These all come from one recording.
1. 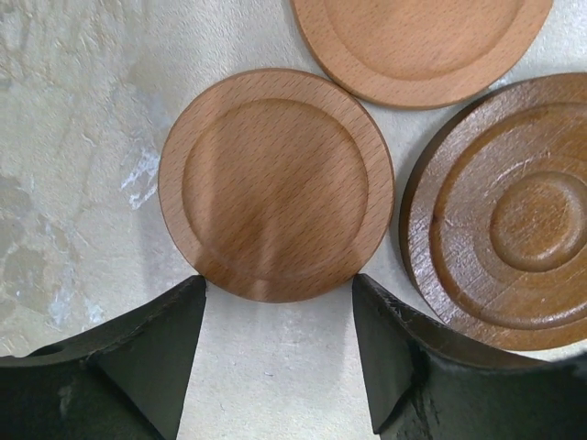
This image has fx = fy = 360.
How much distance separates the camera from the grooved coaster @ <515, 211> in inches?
5.4
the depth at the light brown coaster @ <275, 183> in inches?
5.2
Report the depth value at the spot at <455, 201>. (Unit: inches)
5.3
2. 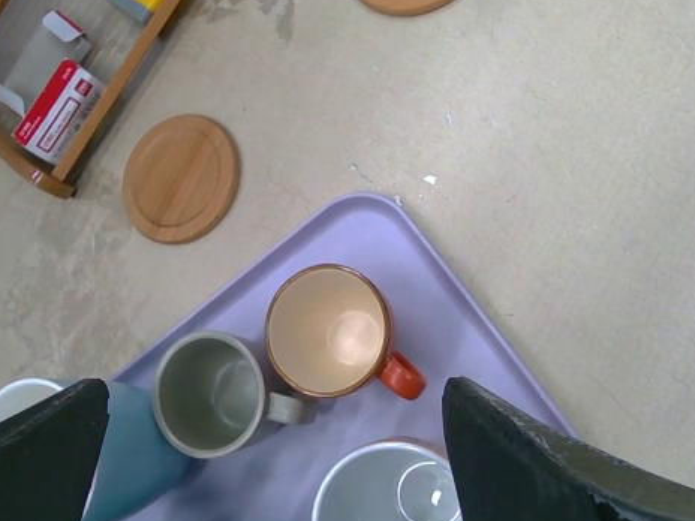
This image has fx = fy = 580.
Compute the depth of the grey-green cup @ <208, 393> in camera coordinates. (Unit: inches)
13.3
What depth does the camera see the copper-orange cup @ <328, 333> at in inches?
12.7
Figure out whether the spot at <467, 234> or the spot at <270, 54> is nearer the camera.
spot at <467, 234>
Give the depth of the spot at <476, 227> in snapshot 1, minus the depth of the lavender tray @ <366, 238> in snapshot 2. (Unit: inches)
-8.1
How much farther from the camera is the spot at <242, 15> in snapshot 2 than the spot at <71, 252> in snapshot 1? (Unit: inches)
10.2
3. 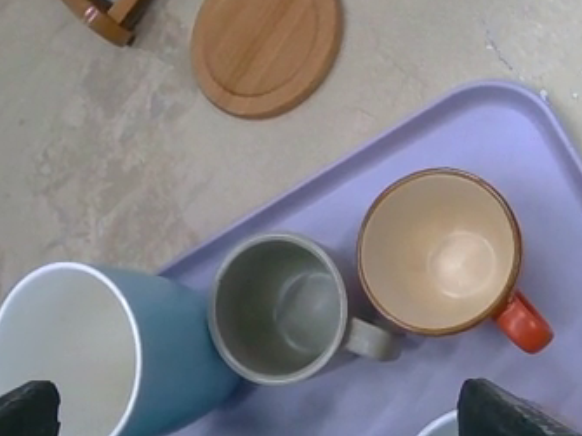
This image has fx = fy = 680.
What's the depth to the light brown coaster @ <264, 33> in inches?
14.7
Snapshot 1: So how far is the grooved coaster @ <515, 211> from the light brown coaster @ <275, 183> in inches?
3.7
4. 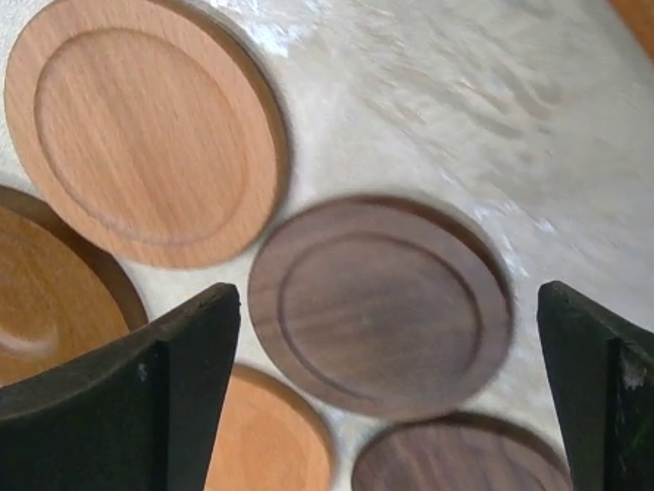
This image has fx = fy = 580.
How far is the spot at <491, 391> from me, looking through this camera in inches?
8.0
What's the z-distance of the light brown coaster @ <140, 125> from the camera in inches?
7.1
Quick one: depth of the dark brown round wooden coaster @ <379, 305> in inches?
7.5
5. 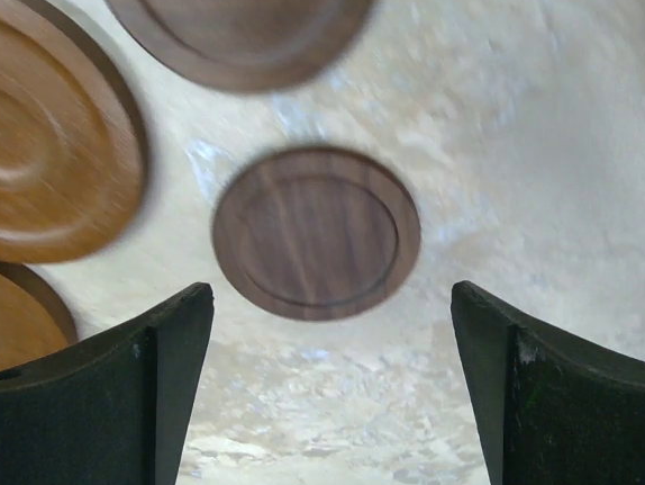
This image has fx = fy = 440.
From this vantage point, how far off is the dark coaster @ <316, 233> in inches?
7.4
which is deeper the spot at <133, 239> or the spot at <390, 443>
spot at <390, 443>
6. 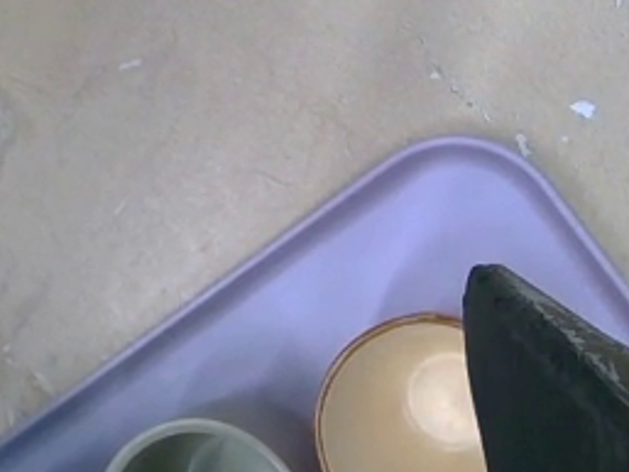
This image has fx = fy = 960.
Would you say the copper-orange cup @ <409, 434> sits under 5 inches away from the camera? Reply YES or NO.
NO
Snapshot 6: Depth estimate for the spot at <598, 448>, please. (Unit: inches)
3.8
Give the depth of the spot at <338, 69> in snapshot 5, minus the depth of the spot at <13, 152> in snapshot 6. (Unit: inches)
-7.7
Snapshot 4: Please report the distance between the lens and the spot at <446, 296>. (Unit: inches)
7.1
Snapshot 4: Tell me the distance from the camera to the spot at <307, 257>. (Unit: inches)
7.4
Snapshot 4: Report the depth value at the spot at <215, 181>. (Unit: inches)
7.2
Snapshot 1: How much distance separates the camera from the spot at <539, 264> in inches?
5.6
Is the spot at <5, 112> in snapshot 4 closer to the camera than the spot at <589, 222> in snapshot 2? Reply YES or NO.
YES
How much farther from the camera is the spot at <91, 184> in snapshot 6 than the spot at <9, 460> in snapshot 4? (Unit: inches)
11.0
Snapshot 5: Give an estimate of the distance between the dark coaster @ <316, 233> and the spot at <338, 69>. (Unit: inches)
2.6
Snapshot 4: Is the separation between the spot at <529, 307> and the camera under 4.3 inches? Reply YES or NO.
NO
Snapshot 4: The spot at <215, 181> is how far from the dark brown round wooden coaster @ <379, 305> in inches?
2.6
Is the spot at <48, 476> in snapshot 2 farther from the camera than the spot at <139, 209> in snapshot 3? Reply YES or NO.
NO
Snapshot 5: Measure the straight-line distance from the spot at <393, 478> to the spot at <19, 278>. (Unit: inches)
10.6
